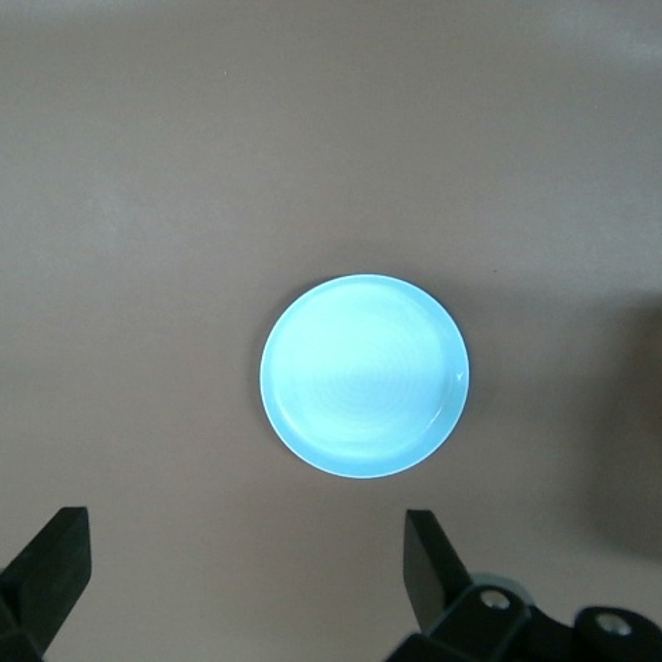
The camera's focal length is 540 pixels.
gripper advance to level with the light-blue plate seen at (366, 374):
326 mm
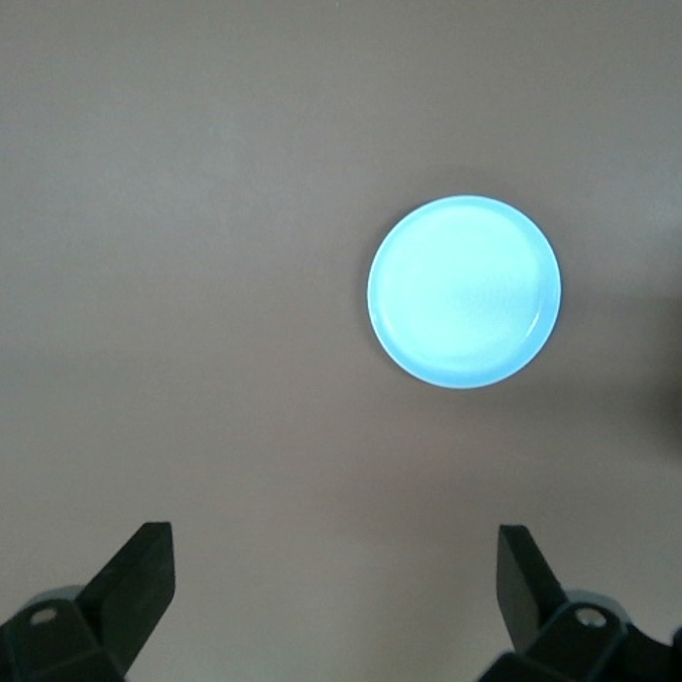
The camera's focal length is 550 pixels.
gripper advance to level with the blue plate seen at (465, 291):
388 mm
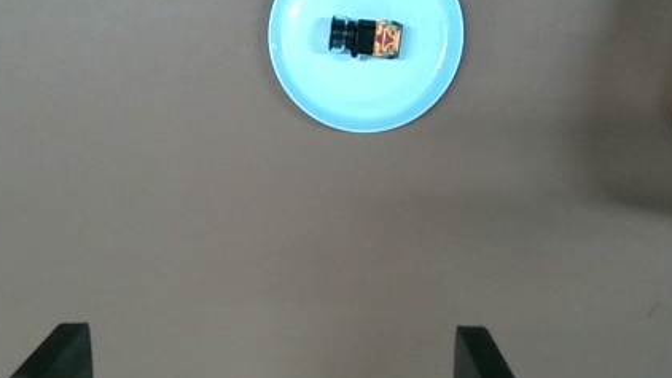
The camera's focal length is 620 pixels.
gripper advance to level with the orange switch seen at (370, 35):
420 mm
